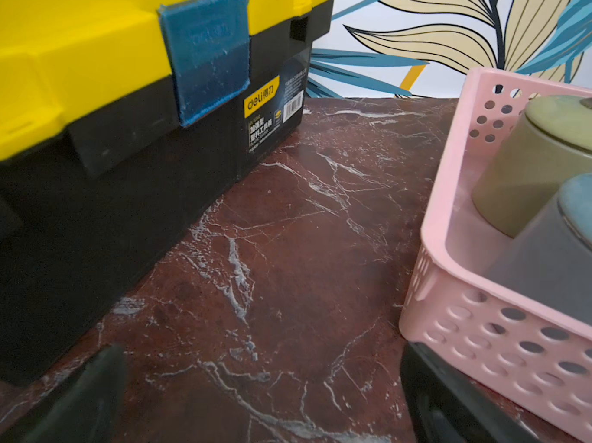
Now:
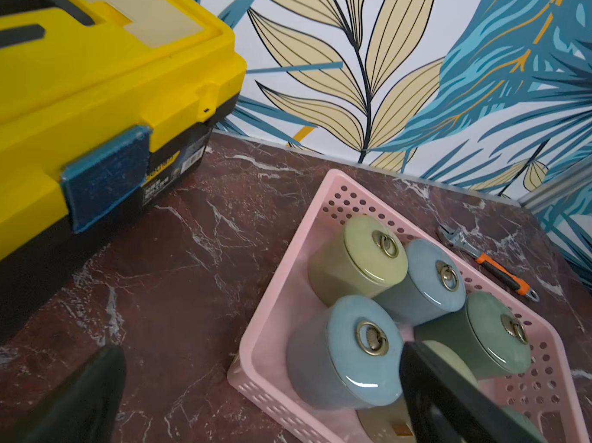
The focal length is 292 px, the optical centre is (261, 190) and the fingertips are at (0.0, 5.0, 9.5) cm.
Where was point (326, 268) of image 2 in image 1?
[508, 183]
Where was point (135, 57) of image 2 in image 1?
out of view
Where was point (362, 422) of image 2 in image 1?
out of view
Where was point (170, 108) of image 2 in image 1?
out of view
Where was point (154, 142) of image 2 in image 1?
[252, 22]
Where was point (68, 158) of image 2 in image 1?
[165, 3]
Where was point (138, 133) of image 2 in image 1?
out of view
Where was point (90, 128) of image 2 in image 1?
out of view
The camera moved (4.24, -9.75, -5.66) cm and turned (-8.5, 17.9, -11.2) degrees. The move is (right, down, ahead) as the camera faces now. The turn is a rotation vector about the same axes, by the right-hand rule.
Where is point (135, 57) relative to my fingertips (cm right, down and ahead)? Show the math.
Same point in image 1: out of view, so can't triangulate
Depth by eye ~ 20.0 cm
Right of the camera ~ -8.7 cm
Down from the camera ~ -8.5 cm
From the fingertips = (right, down, depth) - fingertips = (-8.7, -8.5, 20.0) - (0.0, 5.0, 9.5) = (-8.7, -13.5, 10.5) cm
Between the fingers? no
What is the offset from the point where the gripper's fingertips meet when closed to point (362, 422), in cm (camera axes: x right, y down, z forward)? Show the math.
Same point in image 1: out of view, so can't triangulate
Depth by eye ~ 28.6 cm
Right of the camera ~ 9.8 cm
Down from the camera ~ 21.4 cm
From the fingertips = (right, down, depth) - fingertips = (9.8, 21.4, 28.6) - (0.0, 5.0, 9.5) = (9.8, 16.4, 19.1) cm
Between the fingers? no
